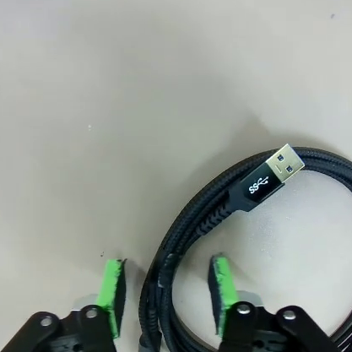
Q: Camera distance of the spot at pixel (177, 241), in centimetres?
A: Roughly 14 centimetres from the viewpoint.
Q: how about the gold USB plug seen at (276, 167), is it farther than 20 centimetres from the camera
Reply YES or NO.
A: NO.
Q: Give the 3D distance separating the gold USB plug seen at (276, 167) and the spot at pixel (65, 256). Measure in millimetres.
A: 119 millimetres
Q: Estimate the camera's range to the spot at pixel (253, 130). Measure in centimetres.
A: 15 centimetres, roughly.
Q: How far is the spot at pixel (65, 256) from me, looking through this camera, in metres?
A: 0.16 metres, roughly.
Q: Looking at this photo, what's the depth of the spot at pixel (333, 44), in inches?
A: Close to 5 inches.
